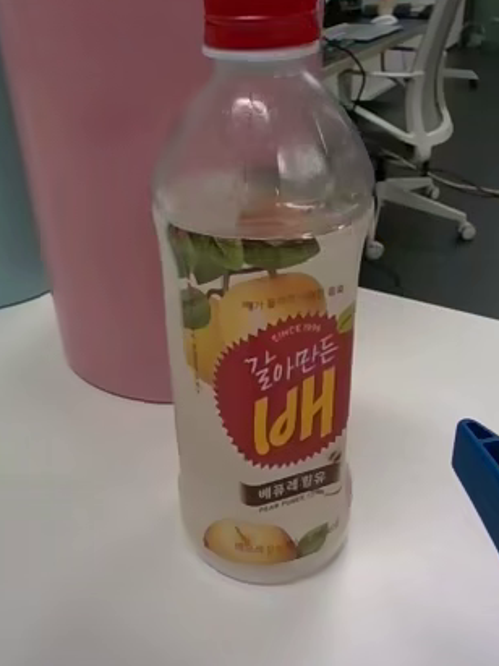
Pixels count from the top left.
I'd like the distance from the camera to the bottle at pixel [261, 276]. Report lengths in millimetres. 174
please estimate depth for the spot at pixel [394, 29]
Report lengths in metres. 2.240
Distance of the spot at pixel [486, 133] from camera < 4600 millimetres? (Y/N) Y
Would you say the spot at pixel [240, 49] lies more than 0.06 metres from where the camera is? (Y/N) Y
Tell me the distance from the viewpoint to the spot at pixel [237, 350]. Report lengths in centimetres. 18.7
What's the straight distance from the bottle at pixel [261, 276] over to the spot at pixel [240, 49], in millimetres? 60
